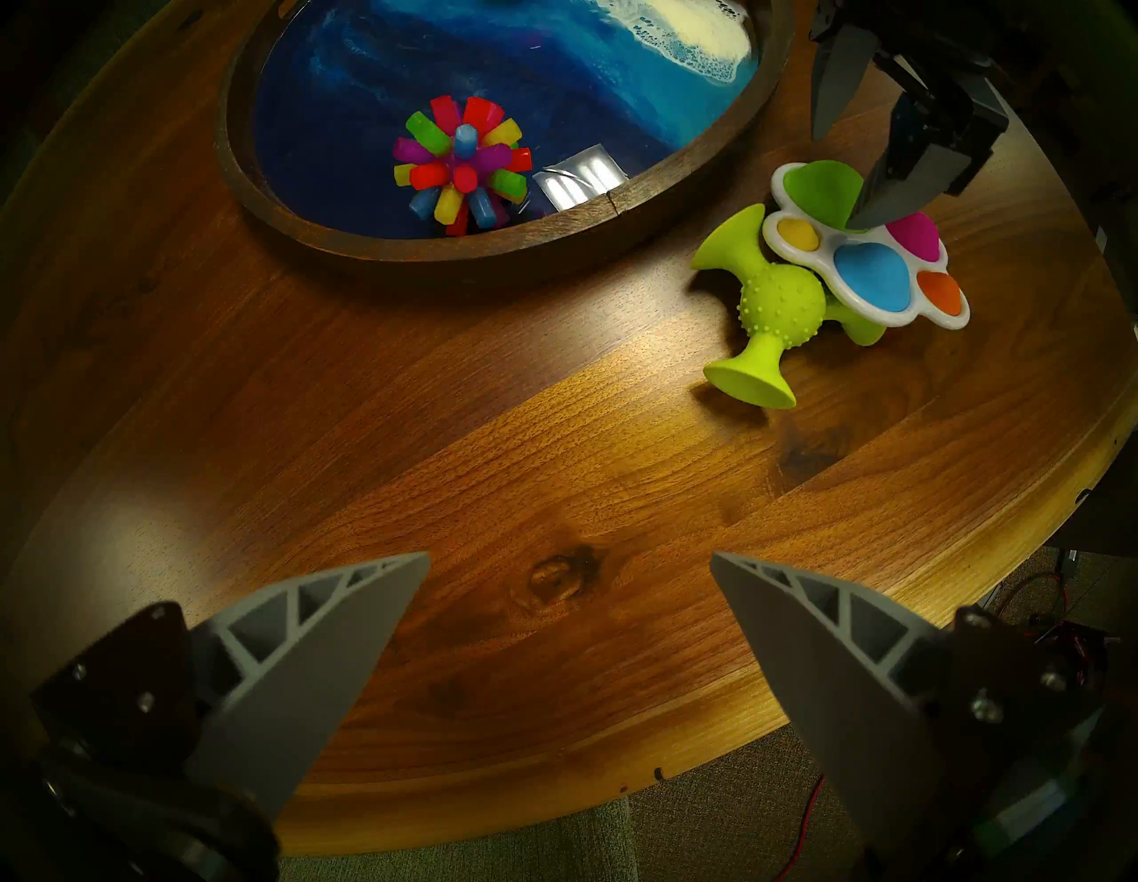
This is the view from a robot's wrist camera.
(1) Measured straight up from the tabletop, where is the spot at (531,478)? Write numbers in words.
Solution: Zero centimetres.
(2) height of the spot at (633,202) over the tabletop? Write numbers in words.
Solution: Five centimetres.
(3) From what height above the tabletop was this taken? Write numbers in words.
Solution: Twenty-six centimetres.
